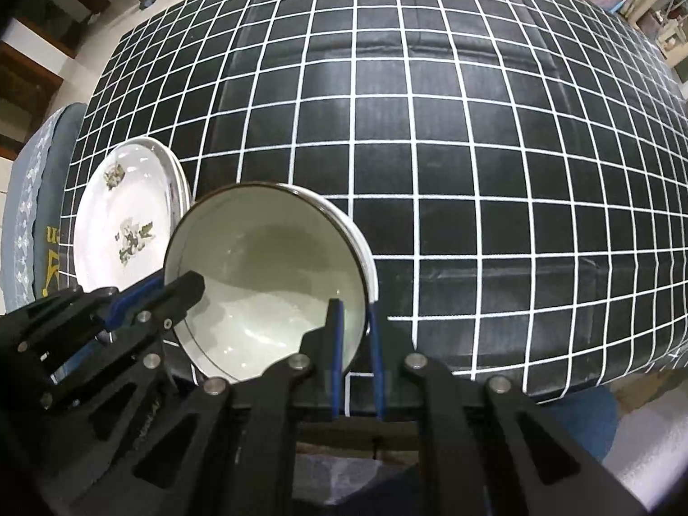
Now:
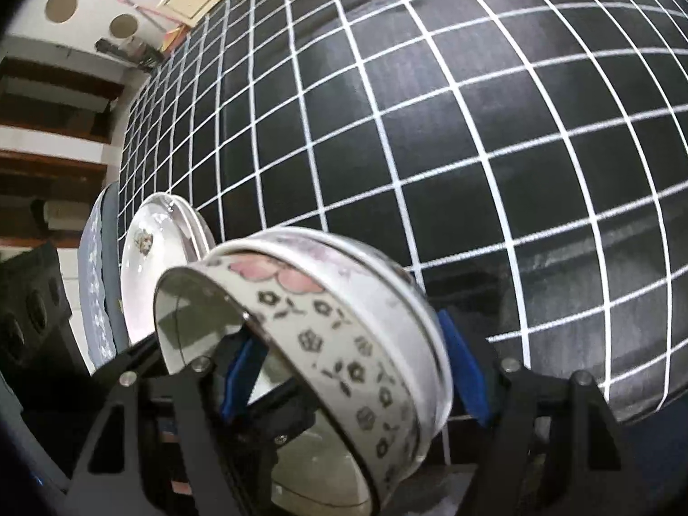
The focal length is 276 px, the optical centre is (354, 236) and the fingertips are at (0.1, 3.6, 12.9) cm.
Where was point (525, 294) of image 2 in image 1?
[420, 293]
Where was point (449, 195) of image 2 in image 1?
[385, 214]
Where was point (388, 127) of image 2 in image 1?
[357, 154]
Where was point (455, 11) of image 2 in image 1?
[439, 83]
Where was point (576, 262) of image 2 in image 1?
[462, 281]
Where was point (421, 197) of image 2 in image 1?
[365, 210]
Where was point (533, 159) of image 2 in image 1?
[450, 208]
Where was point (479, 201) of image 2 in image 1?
[404, 224]
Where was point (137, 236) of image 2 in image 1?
[109, 169]
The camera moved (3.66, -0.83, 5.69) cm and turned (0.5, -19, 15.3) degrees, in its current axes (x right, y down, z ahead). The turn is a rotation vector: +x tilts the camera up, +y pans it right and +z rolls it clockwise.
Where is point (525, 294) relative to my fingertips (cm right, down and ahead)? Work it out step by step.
Same point in image 1: (420, 293)
Lens distortion: too large to triangulate
Estimated depth ≈ 12.3 cm
Right of the camera ≈ 9.0 cm
Down from the camera ≈ 3.1 cm
From the fingertips = (right, down, depth) − fingertips = (9.0, 3.1, 12.3) − (0.1, 3.6, 12.9) = (8.9, -0.5, -0.6) cm
Is that point where the fingertips would close? no
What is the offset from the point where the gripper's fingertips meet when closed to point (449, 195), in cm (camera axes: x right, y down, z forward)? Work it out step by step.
Same point in image 1: (385, 214)
Lens distortion: too large to triangulate
Estimated depth ≈ 14.5 cm
Right of the camera ≈ 5.3 cm
Down from the camera ≈ -2.2 cm
From the fingertips = (right, down, depth) − fingertips = (5.3, -2.2, 14.5) − (0.1, 3.6, 12.9) = (5.2, -5.8, 1.6) cm
Is that point where the fingertips would close? no
